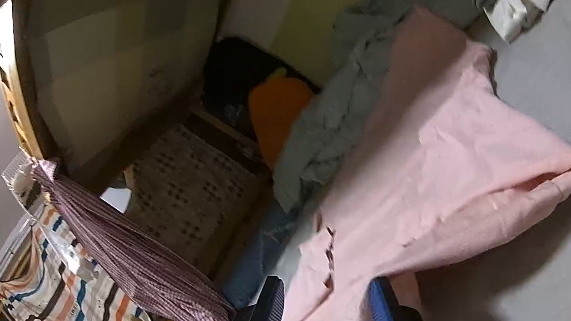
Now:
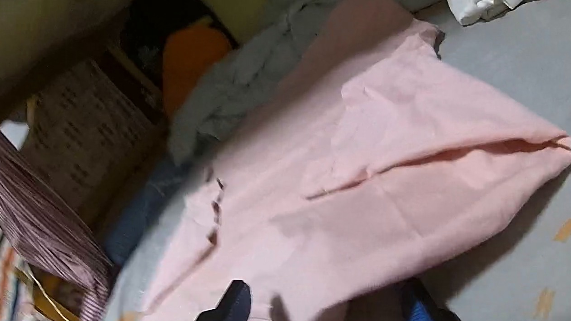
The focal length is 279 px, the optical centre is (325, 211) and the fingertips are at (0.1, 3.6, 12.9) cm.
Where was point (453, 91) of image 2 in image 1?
[505, 130]
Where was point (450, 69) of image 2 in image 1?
[501, 106]
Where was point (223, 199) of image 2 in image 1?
[334, 246]
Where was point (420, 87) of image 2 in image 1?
[480, 130]
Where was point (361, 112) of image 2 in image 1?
[438, 158]
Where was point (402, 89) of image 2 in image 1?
[467, 132]
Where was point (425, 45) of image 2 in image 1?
[479, 76]
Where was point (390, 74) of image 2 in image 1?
[456, 115]
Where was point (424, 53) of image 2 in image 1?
[479, 87]
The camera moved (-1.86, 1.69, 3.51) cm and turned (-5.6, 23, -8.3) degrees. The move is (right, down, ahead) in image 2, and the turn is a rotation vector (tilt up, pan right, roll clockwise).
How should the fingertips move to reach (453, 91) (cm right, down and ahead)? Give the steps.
Same point in image 1: (505, 130)
Lens distortion: too large to triangulate
Estimated depth ≈ 14.5 cm
Right of the camera ≈ 7.8 cm
Down from the camera ≈ -7.3 cm
From the fingertips = (right, down, depth) - fingertips = (7.8, -7.3, 14.5) - (0.1, 3.6, 12.9) = (7.7, -10.9, 1.6) cm
If I closed now, would that point be between the fingertips? no
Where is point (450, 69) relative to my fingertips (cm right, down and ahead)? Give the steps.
Same point in image 1: (501, 106)
Lens distortion: too large to triangulate
Estimated depth ≈ 15.8 cm
Right of the camera ≈ 8.5 cm
Down from the camera ≈ -9.7 cm
From the fingertips = (right, down, depth) - fingertips = (8.5, -9.7, 15.8) - (0.1, 3.6, 12.9) = (8.4, -13.3, 2.9) cm
If I closed now, would that point be between the fingertips? no
